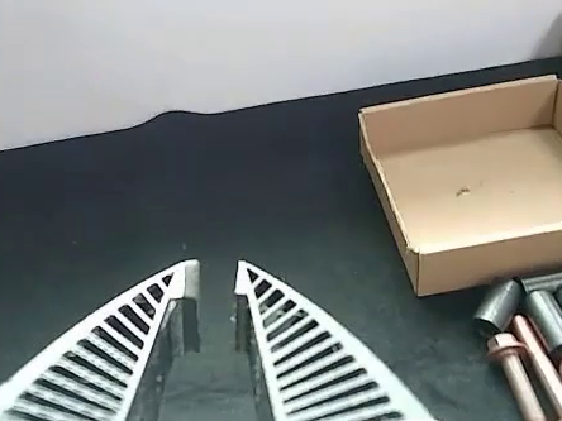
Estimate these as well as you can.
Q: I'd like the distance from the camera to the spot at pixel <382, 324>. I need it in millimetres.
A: around 361 millimetres
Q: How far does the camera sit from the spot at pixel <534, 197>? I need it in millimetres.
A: around 432 millimetres
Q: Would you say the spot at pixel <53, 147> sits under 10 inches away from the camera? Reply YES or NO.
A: NO
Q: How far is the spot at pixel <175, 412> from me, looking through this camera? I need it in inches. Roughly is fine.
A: around 13 inches
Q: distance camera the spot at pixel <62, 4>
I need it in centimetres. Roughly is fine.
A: around 47 centimetres
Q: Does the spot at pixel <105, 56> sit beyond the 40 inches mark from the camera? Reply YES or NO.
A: NO
